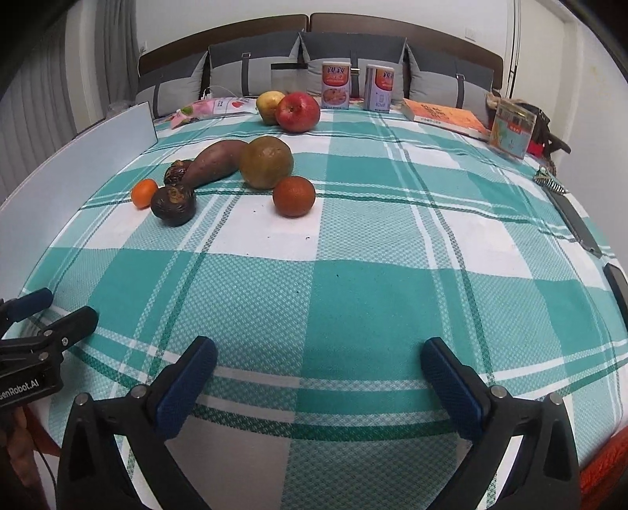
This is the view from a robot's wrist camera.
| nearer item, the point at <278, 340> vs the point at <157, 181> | point at <278, 340> |
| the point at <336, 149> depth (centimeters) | 27.6 |
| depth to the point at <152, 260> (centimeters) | 14.9 |
